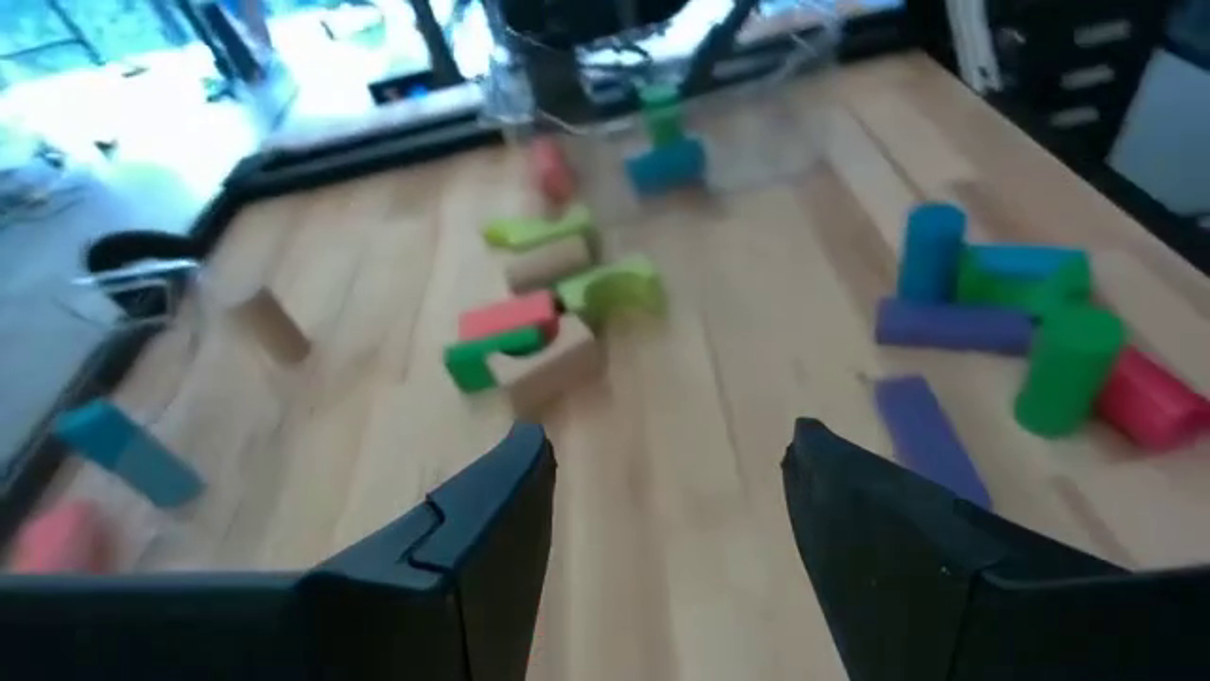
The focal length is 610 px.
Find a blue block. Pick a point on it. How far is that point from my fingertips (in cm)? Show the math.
Where the fingertips would meet: pixel (667, 453), depth ≈ 11.0 cm
Blue block: pixel (95, 426), depth ≈ 32.2 cm
Ahead = object depth - fingertip depth = 32.2 - 11.0 = 21.2 cm
Right of the fingertips ≈ -28.4 cm
Down from the fingertips ≈ 2.4 cm
Straight-line distance = sqrt(ahead^2 + right^2 + down^2) = sqrt(21.2^2 + (-28.4)^2 + 2.4^2) = 35.5 cm
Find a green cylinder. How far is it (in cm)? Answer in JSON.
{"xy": [1082, 333], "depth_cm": 25.2}
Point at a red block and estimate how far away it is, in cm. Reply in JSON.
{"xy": [526, 311], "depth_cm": 38.5}
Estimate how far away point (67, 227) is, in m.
2.795
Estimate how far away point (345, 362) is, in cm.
43.6
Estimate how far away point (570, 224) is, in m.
0.447
